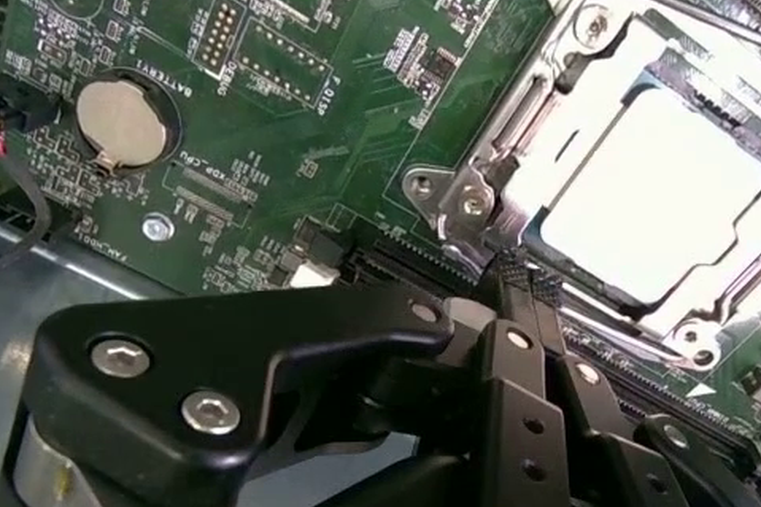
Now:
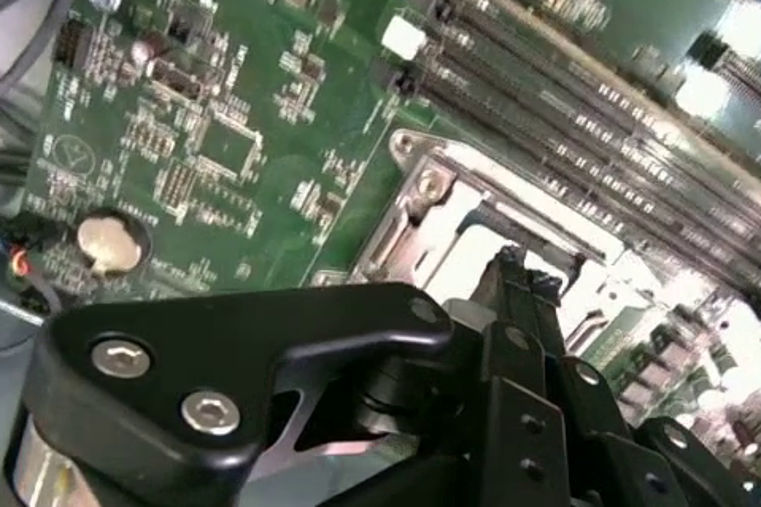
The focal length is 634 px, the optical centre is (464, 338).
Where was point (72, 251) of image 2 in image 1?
[68, 141]
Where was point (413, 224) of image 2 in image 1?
[561, 91]
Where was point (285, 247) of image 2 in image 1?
[369, 131]
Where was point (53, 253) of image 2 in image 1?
[41, 143]
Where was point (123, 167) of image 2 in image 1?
[144, 5]
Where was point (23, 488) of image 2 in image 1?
on the gripper
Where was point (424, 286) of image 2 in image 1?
[566, 186]
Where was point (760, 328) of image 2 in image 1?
out of view
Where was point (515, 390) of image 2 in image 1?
on the gripper
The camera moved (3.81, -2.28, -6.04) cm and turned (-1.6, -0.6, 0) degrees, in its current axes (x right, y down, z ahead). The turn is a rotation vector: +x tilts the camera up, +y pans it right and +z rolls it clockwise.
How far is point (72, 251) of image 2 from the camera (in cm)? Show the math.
Match in image 1: (68, 141)
Lens distortion: small
Corrected for the turn = (68, 141) rotated by (1.6, 0.6, 0) degrees = (74, 123)
Shift in y = 123 - 251 = -128 px
Pixels from centre = 123 - 338 = -215 px
Depth = (focal length × move down - pixels from centre × move ahead) / shift = (634 × (-2.28) - (-215) × (-6.04)) / (-128) = (-1445.52 - 1298.6) / (-128) = -2744.12 / (-128) = 21.4 cm
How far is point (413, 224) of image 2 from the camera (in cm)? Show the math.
Match in image 1: (561, 91)
Lens distortion: small
Corrected for the turn = (561, 91) rotated by (1.6, 0.6, 0) degrees = (569, 70)
Shift in x = 569 - 413 = 156 px
Pixels from centre = 569 - 464 = 105 px
Depth = (focal length × move right - pixels from centre × move ahead) / shift = (634 × 3.81 - 105 × (-6.04)) / 156 = (2415.54 - (-634.2)) / 156 = 3049.74 / 156 = 19.5 cm
